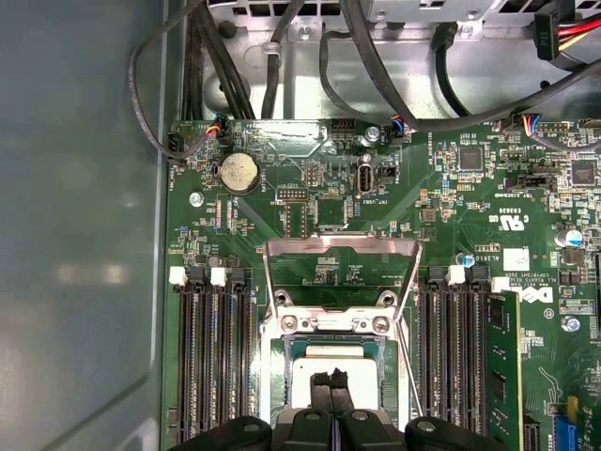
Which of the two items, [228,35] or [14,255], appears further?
[228,35]

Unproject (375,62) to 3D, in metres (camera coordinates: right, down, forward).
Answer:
(0.029, -0.065, 0.142)

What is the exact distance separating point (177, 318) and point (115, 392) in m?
0.047

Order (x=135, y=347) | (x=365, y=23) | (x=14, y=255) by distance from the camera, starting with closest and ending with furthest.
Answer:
(x=14, y=255), (x=365, y=23), (x=135, y=347)

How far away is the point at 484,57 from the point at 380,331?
0.166m

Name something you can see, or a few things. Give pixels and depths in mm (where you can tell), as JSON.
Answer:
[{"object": "round coin battery", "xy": [239, 171], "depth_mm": 195}, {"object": "cpu cover", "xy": [340, 241]}]

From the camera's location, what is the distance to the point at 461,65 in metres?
0.212

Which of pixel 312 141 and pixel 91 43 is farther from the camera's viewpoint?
pixel 312 141

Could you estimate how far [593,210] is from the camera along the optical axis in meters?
0.191

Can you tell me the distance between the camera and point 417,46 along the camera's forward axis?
0.701 feet

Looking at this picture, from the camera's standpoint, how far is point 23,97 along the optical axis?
0.346 feet

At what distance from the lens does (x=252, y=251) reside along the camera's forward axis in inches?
7.78

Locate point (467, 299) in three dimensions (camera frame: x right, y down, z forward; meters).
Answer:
(0.084, 0.034, 0.186)

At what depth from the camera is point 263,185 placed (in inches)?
7.86

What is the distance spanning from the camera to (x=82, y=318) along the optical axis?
134 mm

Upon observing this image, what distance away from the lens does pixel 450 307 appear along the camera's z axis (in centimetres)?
18.7

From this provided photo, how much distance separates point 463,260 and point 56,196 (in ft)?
0.577

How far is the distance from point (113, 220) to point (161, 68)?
0.300 ft
